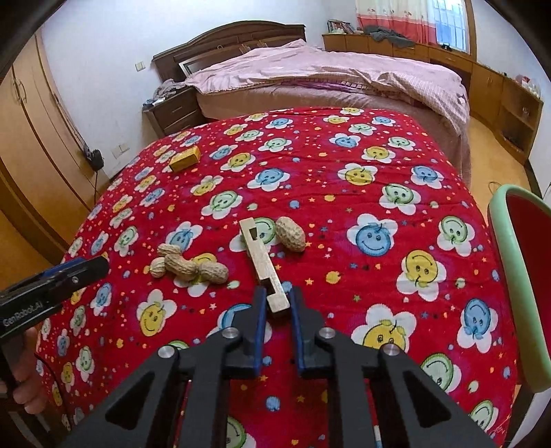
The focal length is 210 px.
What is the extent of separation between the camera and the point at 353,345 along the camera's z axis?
0.067 metres

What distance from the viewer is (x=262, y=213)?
0.177 m

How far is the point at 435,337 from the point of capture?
0.293 feet

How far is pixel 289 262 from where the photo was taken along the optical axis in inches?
5.66

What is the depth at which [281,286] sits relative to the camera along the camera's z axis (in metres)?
0.134

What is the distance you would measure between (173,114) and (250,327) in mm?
1896

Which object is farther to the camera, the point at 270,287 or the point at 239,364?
the point at 270,287

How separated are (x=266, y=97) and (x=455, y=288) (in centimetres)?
119.9

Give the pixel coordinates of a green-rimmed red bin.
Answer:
[517, 262]

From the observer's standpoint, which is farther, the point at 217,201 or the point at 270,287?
the point at 217,201

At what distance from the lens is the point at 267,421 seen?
83mm

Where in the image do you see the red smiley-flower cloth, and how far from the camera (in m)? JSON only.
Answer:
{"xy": [344, 193], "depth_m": 0.171}

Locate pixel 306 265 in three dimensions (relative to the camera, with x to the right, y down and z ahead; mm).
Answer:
(20, 17, 140)

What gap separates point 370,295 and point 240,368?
0.090 meters

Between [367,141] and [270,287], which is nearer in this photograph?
[270,287]

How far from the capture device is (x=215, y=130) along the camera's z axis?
1.086 ft

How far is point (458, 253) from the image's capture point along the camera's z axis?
0.114 m

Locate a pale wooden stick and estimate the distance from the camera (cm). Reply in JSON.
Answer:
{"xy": [263, 263], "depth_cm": 13.3}

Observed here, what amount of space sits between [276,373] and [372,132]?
28.6 cm

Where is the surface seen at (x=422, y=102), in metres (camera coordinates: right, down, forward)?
(0.515, -0.482, 0.492)
